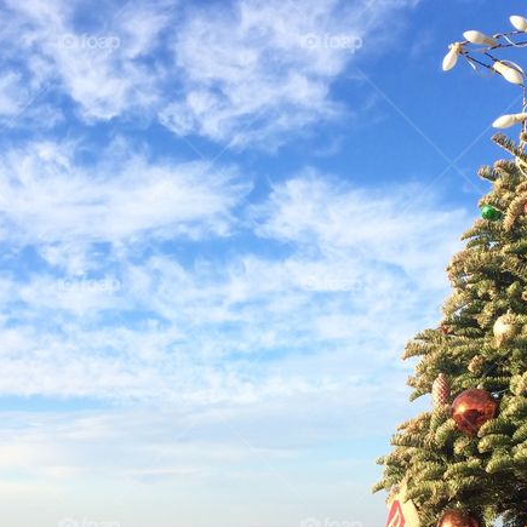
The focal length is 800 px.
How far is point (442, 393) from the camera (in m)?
5.016
